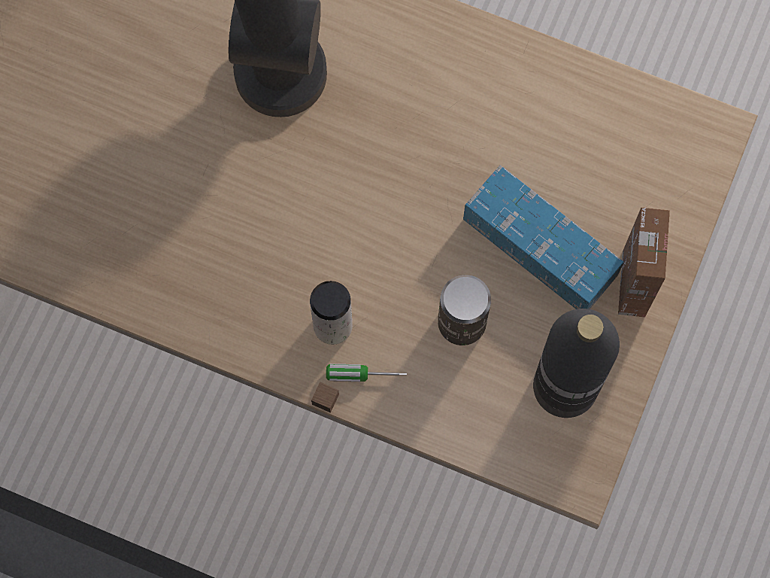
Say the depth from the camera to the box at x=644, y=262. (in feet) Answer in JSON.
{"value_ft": 7.7}
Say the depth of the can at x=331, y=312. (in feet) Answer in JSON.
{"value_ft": 7.8}
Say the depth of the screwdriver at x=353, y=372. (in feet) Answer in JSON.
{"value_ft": 8.1}
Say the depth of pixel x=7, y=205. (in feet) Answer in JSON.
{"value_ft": 8.4}
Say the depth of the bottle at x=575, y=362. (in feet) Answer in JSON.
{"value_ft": 7.3}
